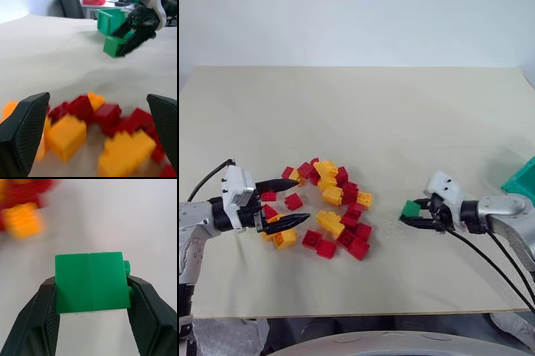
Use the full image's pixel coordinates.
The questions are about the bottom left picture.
what is distance of point (78,312) to the camera
0.076 m or so.
What's the distance between the green block at (91,282) and point (95,275)?
Straight line: 0.004 m.
The green block at (91,282) is how far from the camera?
Roughly 0.081 m from the viewpoint.
What's the depth to point (139,328)?
0.074 m, roughly.
Based on this photo, what's the distance between point (65,277) and point (54,315)?
About 0.020 m.
